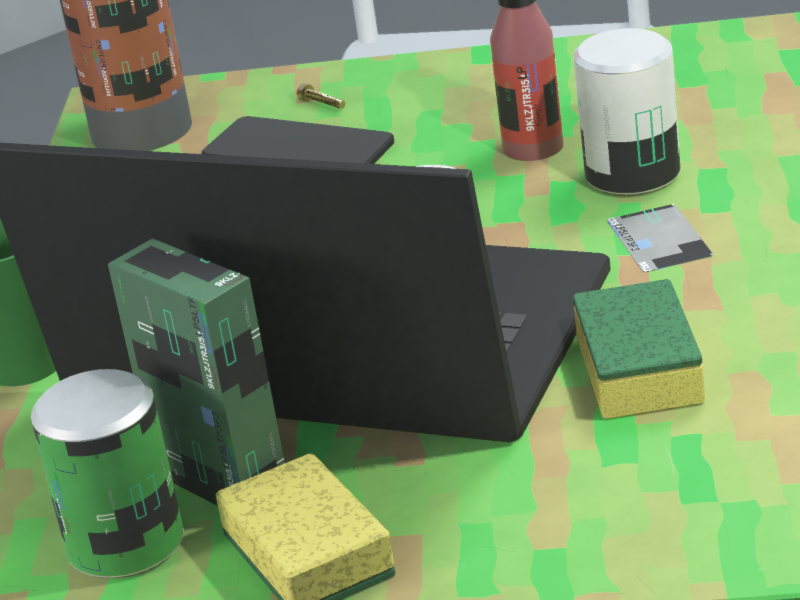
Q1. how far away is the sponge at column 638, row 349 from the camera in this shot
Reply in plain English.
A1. Measured from the camera, the sponge at column 638, row 349 is 1.4 meters away.

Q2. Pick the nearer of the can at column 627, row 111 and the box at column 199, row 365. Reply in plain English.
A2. Checking the can at column 627, row 111 against the box at column 199, row 365, the one with less depth is the box.

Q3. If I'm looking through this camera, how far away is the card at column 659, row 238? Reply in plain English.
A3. Seen from the camera, the card at column 659, row 238 lies at a depth of 1.6 meters.

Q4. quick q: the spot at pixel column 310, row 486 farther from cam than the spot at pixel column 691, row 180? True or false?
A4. false

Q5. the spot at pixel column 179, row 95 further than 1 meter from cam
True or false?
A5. true

